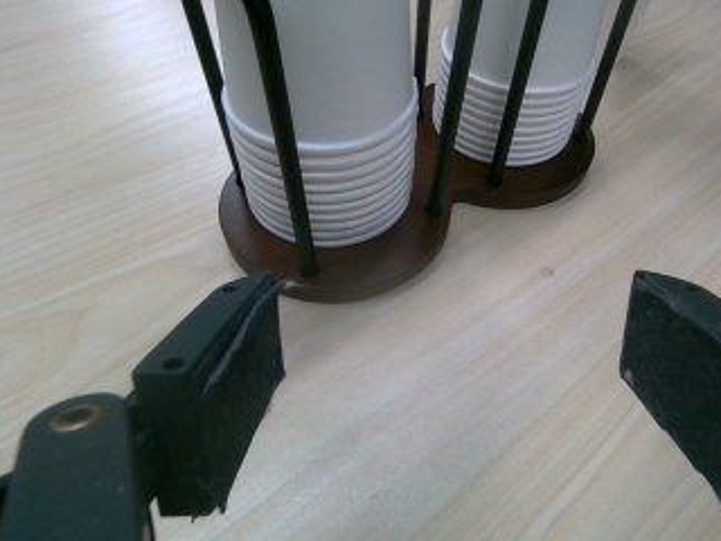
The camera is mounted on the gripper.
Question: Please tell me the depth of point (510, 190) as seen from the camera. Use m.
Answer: Point (510, 190) sits about 0.235 m away.

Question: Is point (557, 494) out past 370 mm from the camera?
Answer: no

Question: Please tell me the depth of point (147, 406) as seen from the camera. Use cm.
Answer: Depth: 6.8 cm.

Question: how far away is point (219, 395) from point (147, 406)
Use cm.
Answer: Close to 1.0 cm.

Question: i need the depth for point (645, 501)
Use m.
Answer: It's 0.156 m away.

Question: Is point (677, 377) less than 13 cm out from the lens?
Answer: yes

